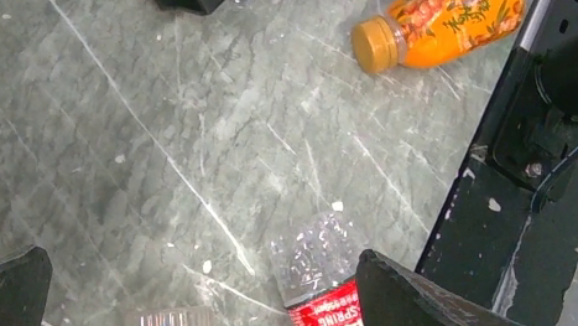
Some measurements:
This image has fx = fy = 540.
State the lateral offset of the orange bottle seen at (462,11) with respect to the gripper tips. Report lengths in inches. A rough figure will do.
right: 7

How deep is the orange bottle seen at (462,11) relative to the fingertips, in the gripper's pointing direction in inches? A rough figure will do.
10

